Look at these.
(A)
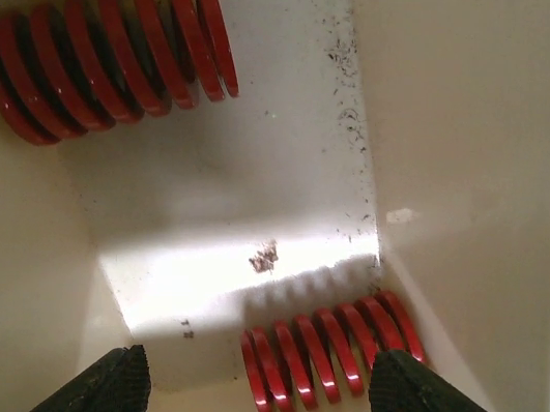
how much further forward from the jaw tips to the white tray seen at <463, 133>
9 mm.
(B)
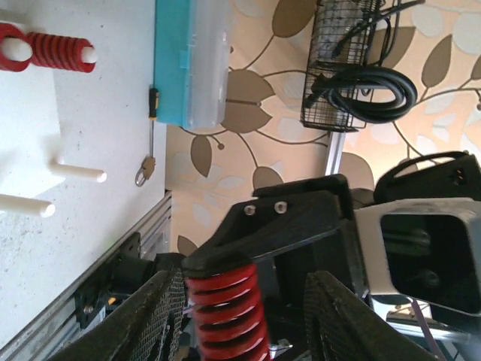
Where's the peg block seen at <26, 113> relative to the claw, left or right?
Left.
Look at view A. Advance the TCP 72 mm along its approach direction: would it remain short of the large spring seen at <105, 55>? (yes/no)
No.
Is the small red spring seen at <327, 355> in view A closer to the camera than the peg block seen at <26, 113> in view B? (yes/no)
Yes.
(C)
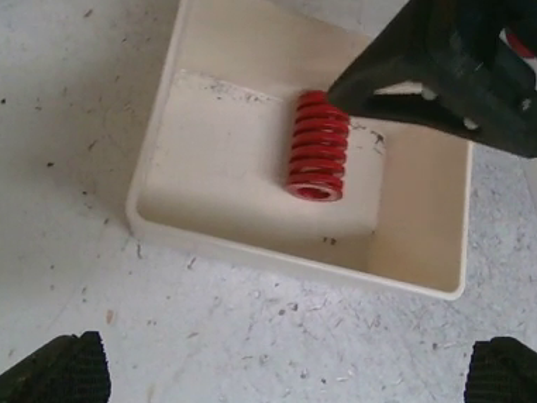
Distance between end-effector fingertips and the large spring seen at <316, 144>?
189 mm.
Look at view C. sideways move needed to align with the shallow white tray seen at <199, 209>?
Left: 48 mm.
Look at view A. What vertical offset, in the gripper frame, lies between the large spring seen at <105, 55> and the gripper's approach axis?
Up: 68 mm.
